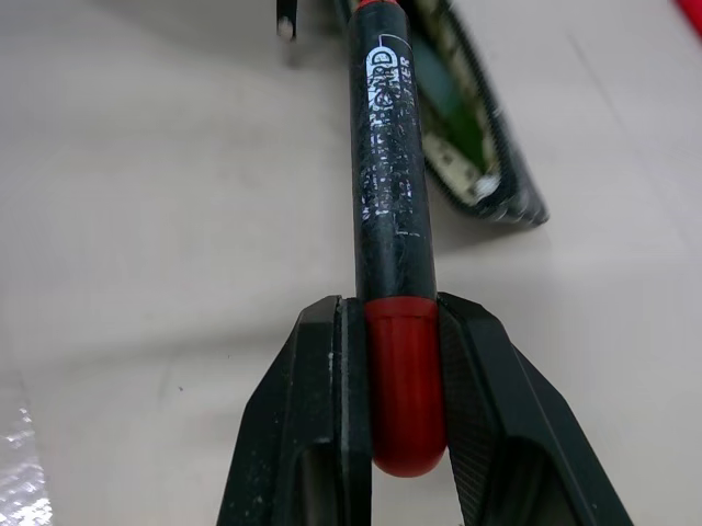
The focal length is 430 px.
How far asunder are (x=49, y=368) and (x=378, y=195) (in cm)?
12.6

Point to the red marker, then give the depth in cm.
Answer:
[389,198], 9.7 cm

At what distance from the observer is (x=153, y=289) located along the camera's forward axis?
162 millimetres

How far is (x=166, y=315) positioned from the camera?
160 mm

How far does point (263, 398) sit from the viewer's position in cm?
6.5

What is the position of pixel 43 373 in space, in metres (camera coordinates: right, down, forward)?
(-0.100, 0.037, 0.142)

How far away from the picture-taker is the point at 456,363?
0.241 ft

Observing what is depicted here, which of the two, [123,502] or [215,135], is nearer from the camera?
[123,502]

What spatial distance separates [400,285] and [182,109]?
0.157 metres

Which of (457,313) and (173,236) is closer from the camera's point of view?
(457,313)

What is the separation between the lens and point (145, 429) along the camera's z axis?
144mm

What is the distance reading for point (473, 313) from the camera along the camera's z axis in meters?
0.078

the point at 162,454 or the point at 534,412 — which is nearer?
the point at 534,412

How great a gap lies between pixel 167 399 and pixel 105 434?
0.069 feet

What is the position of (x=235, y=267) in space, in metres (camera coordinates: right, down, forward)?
(-0.044, 0.002, 0.175)

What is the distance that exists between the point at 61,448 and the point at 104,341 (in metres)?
0.035

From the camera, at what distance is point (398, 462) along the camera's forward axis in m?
0.076

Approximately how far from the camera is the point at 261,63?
0.218 meters
